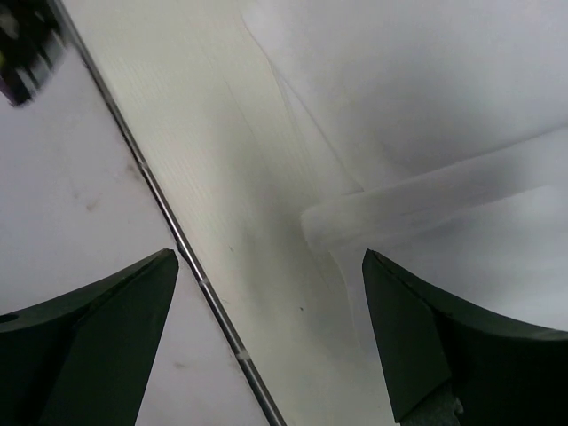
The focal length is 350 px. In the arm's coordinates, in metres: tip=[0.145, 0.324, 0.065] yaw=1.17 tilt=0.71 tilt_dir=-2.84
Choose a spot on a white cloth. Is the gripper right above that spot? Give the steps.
White cloth: pixel (417, 97)
Where the gripper would land: (320, 218)
Offset right in the image ≈ 0.044 m
Offset up in the image ≈ 0.064 m
Image right, in the arm's axes = (cos(yaw), sin(yaw)) = (cos(1.17), sin(1.17)) = (0.390, 0.921)
Image up, in the arm's axes = (-sin(yaw), cos(yaw)) = (-0.921, 0.390)
Move = offset right × image right + offset up × image up = 0.044 × (0.390, 0.921) + 0.064 × (-0.921, 0.390) = (-0.042, 0.065) m
Target = tip + move = (0.145, 0.324) + (-0.042, 0.065) = (0.103, 0.389) m
Distance to move = √((-0.042)² + 0.065²) = 0.077 m
Lined up (within 0.02 m)? 0.077 ≥ 0.02, so no
